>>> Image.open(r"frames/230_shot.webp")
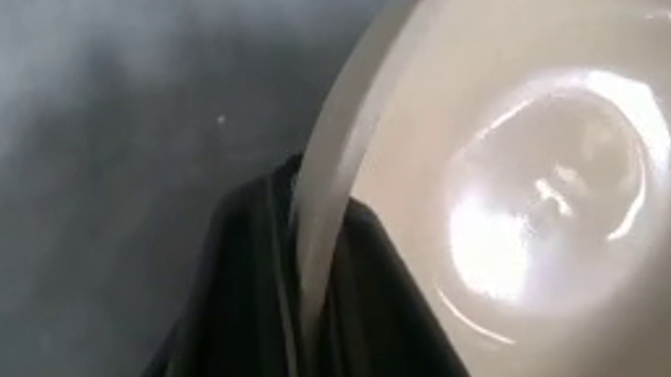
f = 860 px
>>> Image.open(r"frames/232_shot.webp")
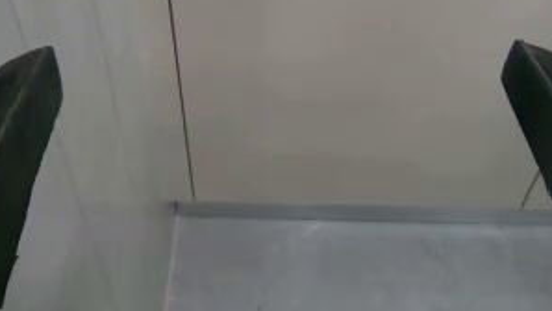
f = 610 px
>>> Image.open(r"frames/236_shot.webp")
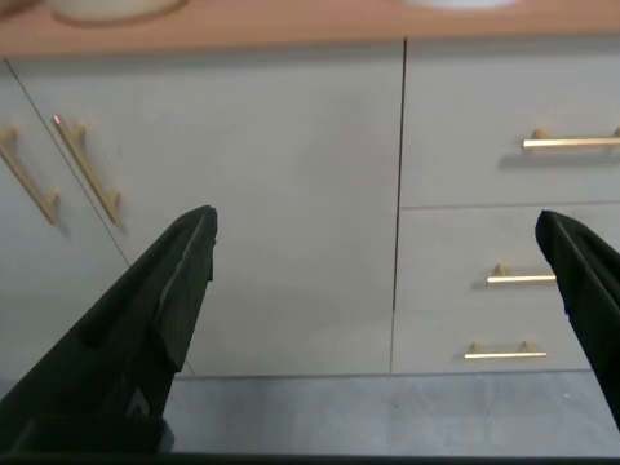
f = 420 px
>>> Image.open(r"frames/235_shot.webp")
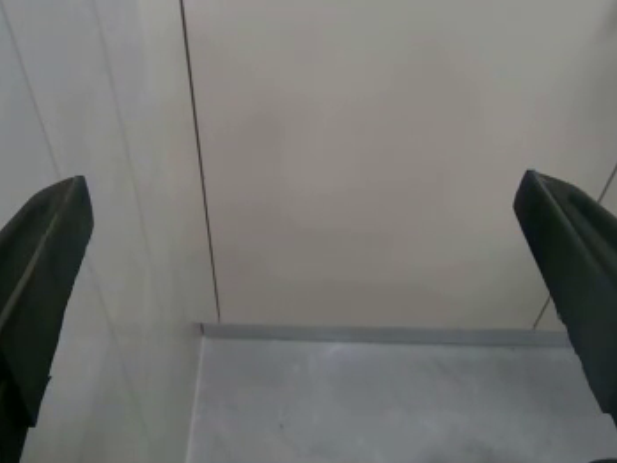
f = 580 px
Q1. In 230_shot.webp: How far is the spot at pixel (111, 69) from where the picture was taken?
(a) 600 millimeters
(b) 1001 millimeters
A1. a

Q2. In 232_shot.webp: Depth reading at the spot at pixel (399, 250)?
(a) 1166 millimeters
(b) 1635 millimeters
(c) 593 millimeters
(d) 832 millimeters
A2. d

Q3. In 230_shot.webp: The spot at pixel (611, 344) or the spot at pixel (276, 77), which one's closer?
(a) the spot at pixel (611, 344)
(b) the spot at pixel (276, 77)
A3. a

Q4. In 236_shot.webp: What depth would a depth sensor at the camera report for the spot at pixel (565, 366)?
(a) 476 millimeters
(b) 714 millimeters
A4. b

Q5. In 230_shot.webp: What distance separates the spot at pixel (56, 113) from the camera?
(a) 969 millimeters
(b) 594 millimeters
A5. b

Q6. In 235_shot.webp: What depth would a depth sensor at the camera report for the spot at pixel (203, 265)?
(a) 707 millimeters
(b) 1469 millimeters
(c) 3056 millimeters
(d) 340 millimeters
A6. a

